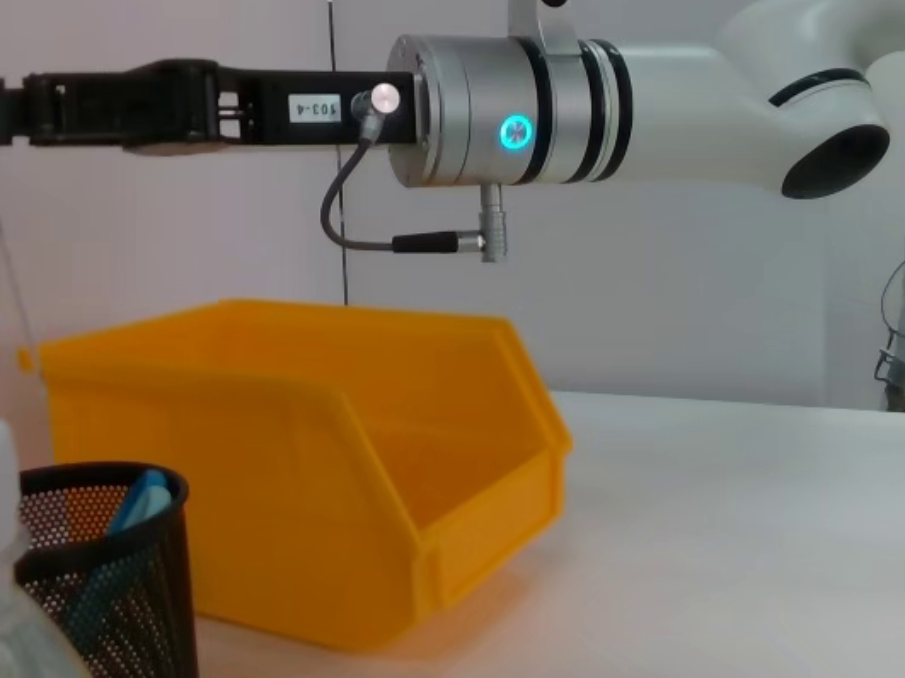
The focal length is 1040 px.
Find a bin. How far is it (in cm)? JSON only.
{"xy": [341, 457], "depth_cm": 41.8}
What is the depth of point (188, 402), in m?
0.430
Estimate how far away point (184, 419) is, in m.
0.433
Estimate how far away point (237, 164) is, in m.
0.743
